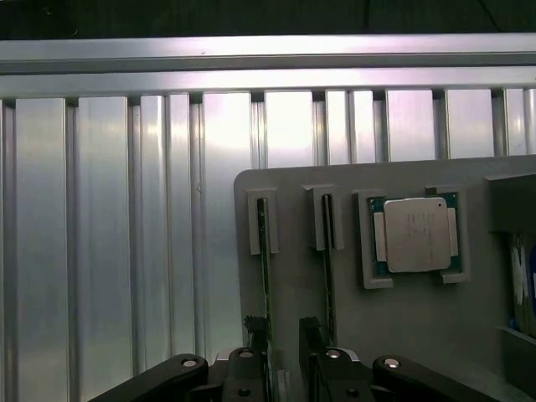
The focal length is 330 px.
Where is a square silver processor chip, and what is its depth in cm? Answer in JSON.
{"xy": [417, 242], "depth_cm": 19.1}
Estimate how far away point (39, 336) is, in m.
0.207
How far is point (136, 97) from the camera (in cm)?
21.6
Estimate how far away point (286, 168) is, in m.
0.206
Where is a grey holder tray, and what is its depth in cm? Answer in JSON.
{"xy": [438, 318], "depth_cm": 20.3}
